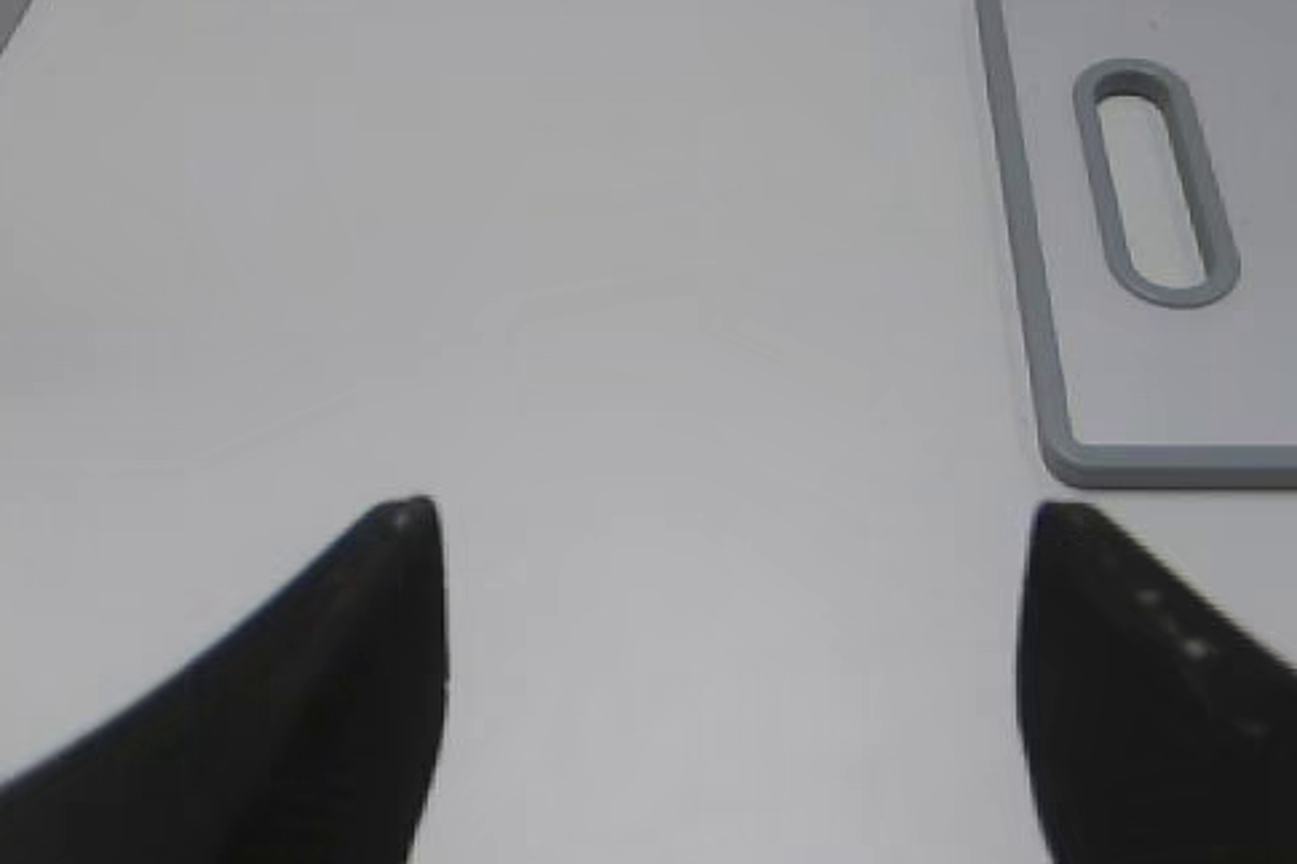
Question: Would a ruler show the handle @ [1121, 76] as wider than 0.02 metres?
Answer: yes

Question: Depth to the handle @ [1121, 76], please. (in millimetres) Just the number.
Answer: 469

